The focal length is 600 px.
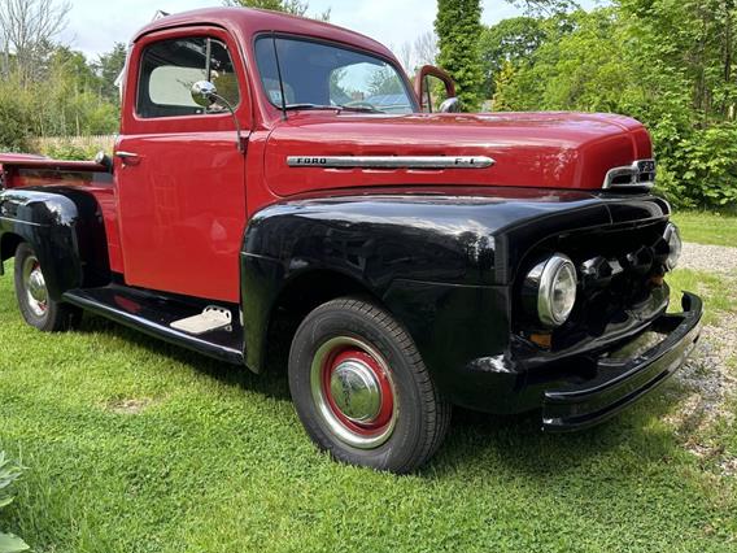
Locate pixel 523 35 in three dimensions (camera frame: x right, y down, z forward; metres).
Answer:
(12.24, -19.00, 47.15)

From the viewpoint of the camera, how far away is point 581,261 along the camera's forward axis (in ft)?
7.79

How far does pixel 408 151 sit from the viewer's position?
101 inches

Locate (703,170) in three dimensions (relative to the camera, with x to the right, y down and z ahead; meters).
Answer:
(6.15, -1.94, 10.97)

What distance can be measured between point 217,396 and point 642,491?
209cm

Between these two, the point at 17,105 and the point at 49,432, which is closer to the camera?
the point at 49,432

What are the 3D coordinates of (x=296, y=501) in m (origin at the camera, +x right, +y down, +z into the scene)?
(-0.27, 0.85, 2.28)

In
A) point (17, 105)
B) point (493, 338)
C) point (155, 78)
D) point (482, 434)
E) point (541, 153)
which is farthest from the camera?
point (17, 105)

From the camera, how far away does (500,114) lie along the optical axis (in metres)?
2.93

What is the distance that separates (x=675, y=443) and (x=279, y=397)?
76.2 inches

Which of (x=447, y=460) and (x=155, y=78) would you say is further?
(x=155, y=78)

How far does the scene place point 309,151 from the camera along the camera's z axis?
2770mm

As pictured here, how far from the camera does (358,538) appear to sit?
207cm

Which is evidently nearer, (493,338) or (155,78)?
(493,338)

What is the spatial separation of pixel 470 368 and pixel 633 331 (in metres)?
0.91

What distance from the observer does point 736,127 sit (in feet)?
35.3

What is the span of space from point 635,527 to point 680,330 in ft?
2.96

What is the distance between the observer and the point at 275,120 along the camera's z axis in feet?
9.69

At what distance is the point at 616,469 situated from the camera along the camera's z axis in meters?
2.49

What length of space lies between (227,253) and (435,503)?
5.34 feet

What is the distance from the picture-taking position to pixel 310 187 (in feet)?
9.14

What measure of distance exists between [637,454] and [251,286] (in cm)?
183

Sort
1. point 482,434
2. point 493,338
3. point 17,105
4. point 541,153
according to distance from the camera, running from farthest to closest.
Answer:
point 17,105 → point 482,434 → point 541,153 → point 493,338
